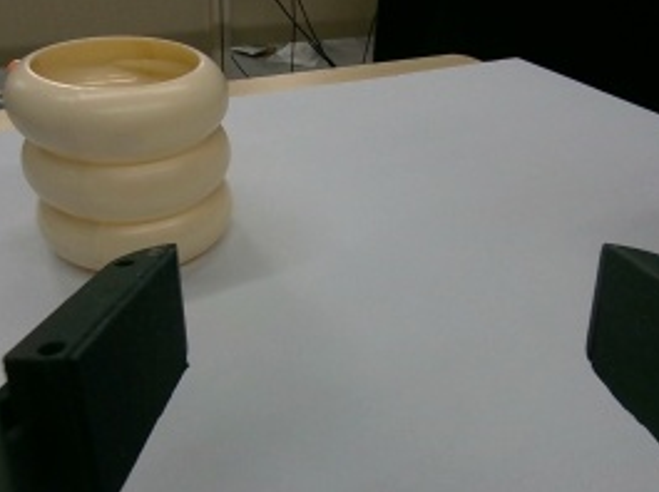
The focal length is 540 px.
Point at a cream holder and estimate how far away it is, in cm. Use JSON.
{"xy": [115, 100], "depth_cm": 22.6}
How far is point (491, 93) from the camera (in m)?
0.58
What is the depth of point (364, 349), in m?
0.25
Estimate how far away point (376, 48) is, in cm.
150.9
